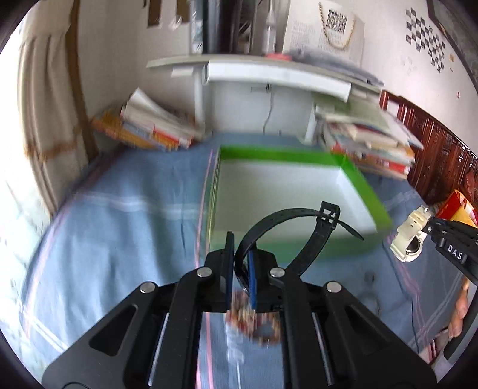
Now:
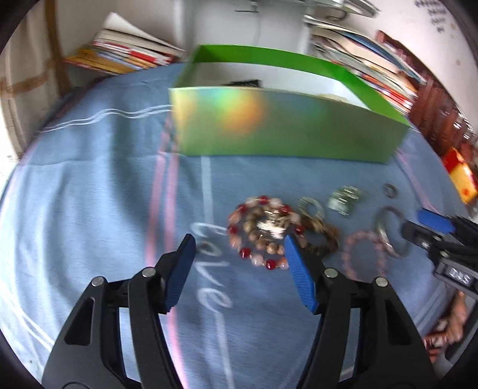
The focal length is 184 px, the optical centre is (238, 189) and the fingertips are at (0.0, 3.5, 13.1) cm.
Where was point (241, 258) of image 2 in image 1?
[252, 336]
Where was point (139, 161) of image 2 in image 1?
[180, 264]
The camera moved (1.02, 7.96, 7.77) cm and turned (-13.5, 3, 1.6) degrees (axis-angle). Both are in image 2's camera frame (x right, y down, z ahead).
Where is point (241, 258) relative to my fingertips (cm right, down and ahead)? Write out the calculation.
Match in image 1: (252, 336)
Lens distortion: too large to triangulate
Depth by eye ≈ 12.5 cm
Right of the camera = (x - centre x) × depth / focal length = (241 - 238) × 12.5 / 184 = 0.2 cm
Down from the camera = (y - centre y) × depth / focal length = (258 - 189) × 12.5 / 184 = 4.7 cm
From the fingertips = (right, down, depth) - fingertips = (0.2, 4.7, 12.5) - (0.0, 3.5, 13.1) = (0.2, 1.2, -0.6) cm
Would the fingertips close on that exact spot? maybe
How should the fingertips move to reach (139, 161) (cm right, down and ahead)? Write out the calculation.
Match in image 1: (180, 264)
Lens distortion: too large to triangulate
Depth by eye ≈ 16.9 cm
Right of the camera ≈ -10.3 cm
Down from the camera ≈ -3.0 cm
From the fingertips = (right, down, depth) - fingertips = (-10.3, -3.0, 16.9) - (0.0, 3.5, 13.1) = (-10.3, -6.5, 3.8) cm
Would the fingertips close on that exact spot? no
